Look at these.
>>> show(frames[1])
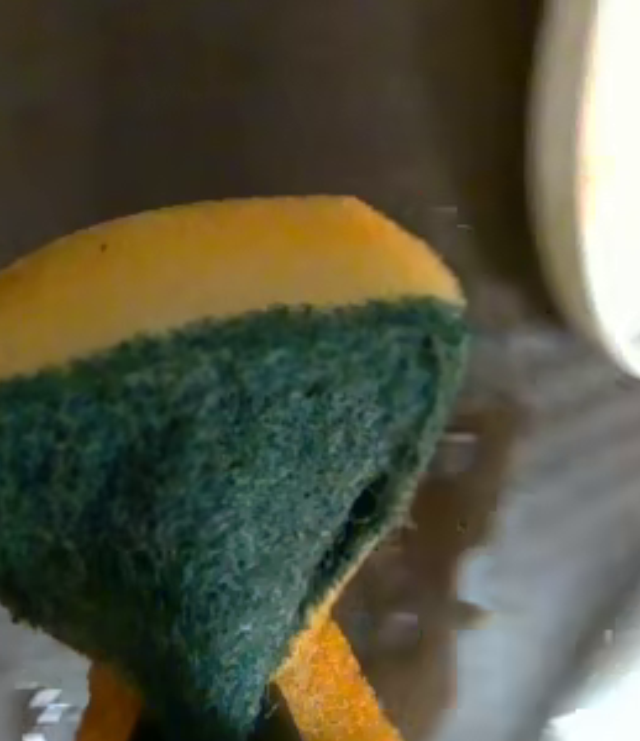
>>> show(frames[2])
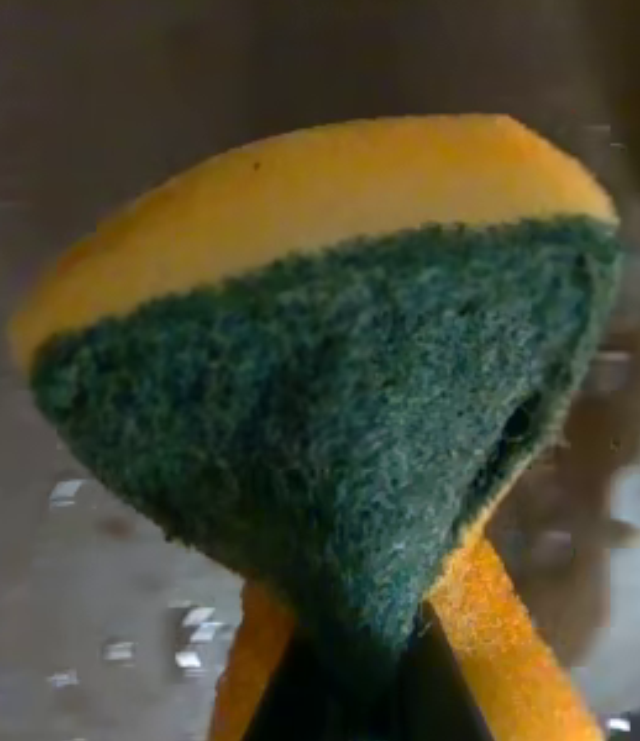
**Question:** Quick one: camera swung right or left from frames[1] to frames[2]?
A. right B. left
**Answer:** B. left

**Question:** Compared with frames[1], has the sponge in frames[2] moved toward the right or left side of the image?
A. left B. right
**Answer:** B. right

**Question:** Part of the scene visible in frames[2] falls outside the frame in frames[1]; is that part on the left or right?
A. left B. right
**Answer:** A. left

